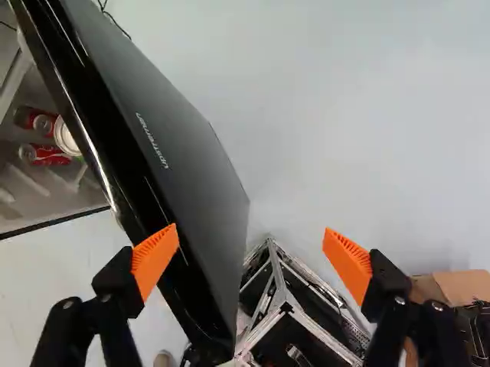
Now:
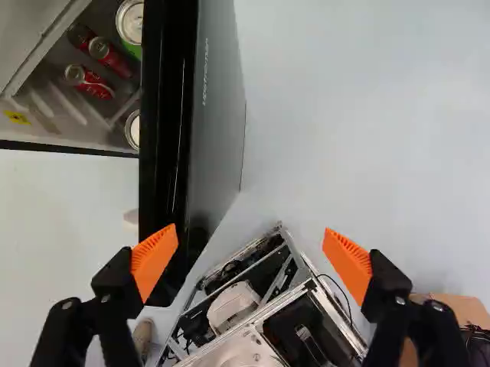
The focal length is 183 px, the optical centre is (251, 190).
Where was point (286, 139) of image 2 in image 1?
[258, 152]
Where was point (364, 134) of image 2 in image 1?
[333, 130]
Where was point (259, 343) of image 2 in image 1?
out of view
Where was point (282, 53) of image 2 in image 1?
[234, 70]
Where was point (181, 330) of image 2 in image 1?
[188, 362]
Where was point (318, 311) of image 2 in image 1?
[304, 329]
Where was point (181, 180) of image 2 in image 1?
moved
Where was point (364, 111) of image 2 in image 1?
[327, 107]
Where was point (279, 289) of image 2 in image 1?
[263, 313]
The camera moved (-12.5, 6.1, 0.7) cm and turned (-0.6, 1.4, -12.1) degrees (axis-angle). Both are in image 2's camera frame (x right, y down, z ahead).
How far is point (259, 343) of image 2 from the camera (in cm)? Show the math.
Same point in image 1: out of view, so can't triangulate
Depth ≈ 45.7 cm
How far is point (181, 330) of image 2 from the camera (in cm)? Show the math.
Same point in image 1: (188, 362)
Lens distortion: small
Without the rotation = (188, 362) rotated by (0.6, -1.4, 12.1) degrees = (149, 343)
Disparity in x = 149 - 181 = -32 px
Pixels from centre = 149 - 251 = -102 px
Depth = (focal length · move right - pixels from centre · move ahead) / disparity = (183 · (-12.5) - (-102) · 0.7) / (-32) = (-2287.5 - (-71.4)) / (-32) = -2216.1 / (-32) = 69.3 cm
